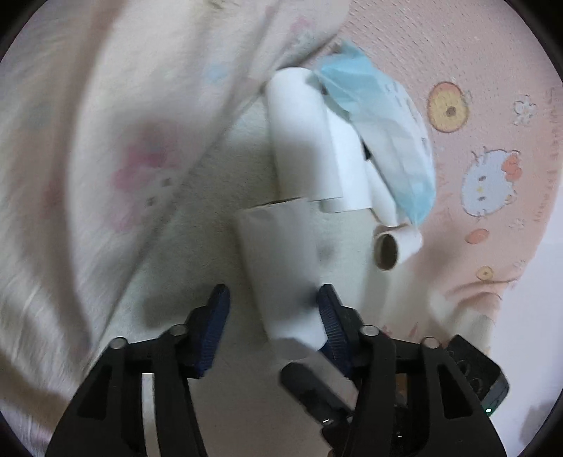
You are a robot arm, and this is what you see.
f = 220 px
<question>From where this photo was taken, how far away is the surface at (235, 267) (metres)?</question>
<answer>0.138 metres</answer>
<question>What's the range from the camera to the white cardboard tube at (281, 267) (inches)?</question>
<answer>4.5 inches</answer>
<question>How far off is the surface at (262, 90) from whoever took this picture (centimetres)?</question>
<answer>13.3 centimetres</answer>
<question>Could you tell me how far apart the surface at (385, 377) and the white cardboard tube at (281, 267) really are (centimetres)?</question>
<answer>7.6 centimetres</answer>
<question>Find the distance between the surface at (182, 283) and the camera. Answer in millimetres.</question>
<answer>116 millimetres</answer>
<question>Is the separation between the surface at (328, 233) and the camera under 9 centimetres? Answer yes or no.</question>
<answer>No</answer>
